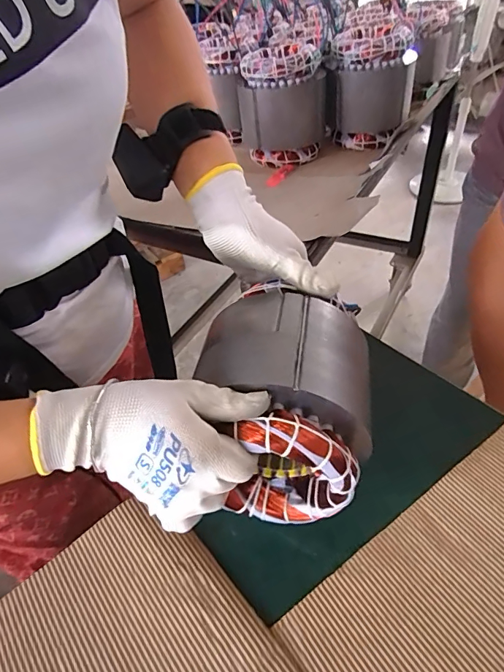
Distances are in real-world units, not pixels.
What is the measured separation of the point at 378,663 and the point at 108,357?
32.9cm

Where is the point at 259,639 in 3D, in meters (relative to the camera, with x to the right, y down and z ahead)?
(0.006, 0.227, 0.313)

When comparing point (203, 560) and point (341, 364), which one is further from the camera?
point (203, 560)

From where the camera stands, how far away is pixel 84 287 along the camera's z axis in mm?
347

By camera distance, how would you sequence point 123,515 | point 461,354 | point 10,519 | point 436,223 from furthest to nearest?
point 436,223
point 461,354
point 10,519
point 123,515

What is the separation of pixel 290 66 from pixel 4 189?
62.6cm

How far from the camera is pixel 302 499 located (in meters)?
0.353

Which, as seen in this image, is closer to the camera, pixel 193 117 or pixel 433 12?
pixel 193 117

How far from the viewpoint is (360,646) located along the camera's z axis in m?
0.310

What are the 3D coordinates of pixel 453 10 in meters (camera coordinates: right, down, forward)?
(0.467, -0.755, 0.968)

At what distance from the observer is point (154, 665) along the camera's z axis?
0.314 m

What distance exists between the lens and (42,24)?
0.649 feet

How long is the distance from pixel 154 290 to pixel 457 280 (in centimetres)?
75.8

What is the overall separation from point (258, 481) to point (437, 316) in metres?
0.856

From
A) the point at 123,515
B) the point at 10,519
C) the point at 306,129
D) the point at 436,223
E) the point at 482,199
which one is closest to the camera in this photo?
the point at 123,515

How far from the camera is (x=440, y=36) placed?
37.65 inches

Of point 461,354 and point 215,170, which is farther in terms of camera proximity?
point 461,354

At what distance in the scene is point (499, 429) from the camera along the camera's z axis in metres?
0.413

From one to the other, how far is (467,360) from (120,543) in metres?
0.827

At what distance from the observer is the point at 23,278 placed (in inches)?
10.84

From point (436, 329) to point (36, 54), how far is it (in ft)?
3.420

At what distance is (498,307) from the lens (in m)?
0.612

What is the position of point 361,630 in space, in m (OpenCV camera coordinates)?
(0.083, 0.224, 0.317)
